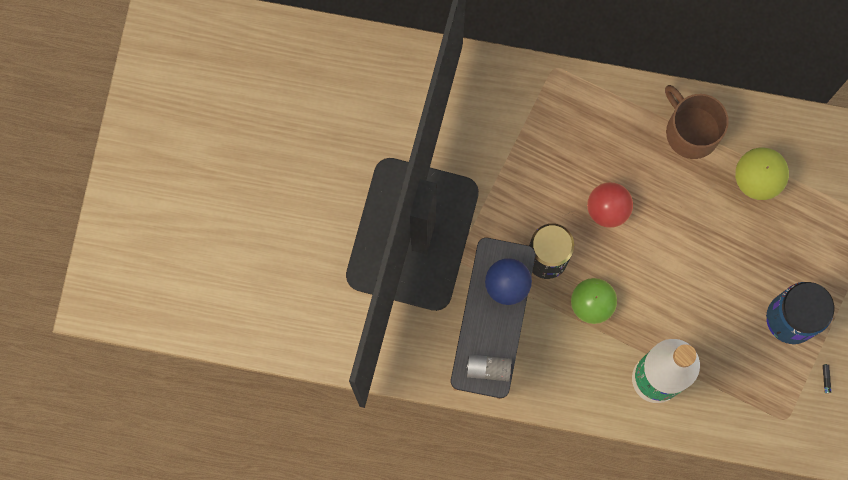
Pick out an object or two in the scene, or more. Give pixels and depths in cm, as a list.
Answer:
- jar [800,312]: 251.6 cm

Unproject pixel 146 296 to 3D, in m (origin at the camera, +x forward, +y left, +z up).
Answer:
(2.646, 0.435, -0.089)

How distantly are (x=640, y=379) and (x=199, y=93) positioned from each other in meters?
0.836

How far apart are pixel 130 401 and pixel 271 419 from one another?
287mm

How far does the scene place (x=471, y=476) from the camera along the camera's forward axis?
11.041 feet

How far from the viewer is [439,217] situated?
2.659 meters

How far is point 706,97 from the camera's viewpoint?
2.632 metres

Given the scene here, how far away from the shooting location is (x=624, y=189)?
2.618 m

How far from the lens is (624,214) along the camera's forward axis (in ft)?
8.563

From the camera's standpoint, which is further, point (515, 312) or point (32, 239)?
point (32, 239)

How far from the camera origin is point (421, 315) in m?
2.639

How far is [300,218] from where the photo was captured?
2.669m

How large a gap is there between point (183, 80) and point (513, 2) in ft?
2.446

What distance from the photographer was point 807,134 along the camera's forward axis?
8.837ft

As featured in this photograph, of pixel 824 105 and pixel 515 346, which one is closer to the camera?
pixel 515 346

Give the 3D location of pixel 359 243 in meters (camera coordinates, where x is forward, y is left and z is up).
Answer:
(2.651, 0.101, -0.005)

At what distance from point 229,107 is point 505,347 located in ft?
2.060
